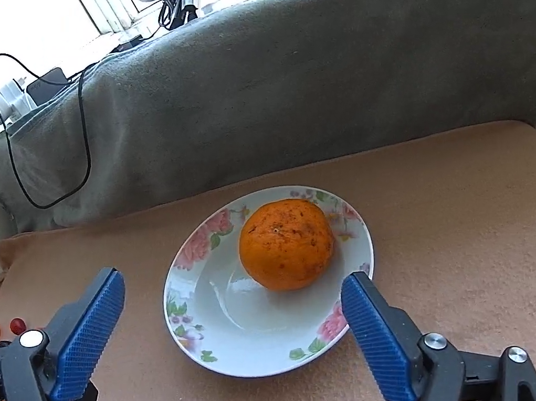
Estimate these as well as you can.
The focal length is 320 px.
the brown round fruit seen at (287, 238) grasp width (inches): 2.8
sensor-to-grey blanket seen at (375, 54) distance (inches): 9.3
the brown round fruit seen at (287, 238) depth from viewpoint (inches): 8.9
